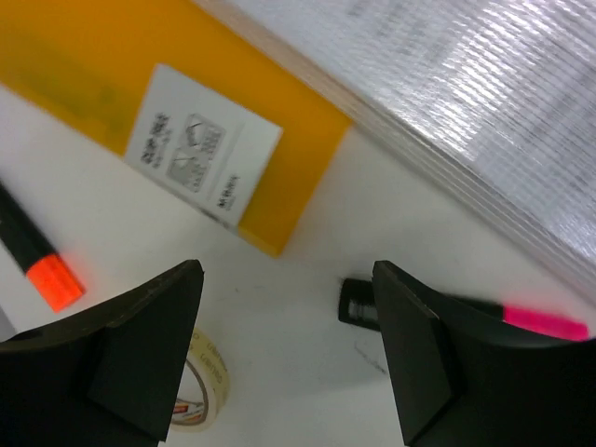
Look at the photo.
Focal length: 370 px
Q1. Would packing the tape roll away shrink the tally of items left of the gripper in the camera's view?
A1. yes

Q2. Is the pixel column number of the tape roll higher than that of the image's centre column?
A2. no

